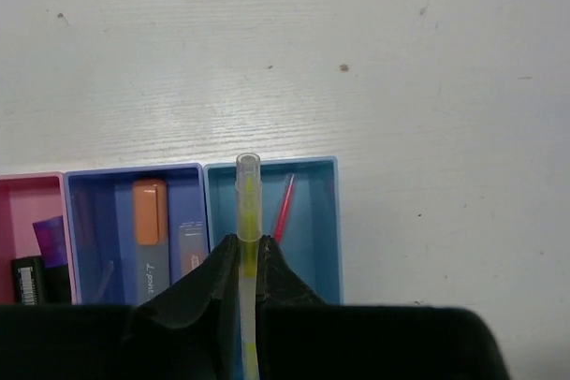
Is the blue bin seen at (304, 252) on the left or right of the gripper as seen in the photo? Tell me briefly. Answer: Relative to the gripper, the blue bin seen at (304, 252) is on the right.
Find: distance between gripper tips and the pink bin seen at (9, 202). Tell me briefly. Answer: The distance from the fingertips to the pink bin seen at (9, 202) is 8.2 in.
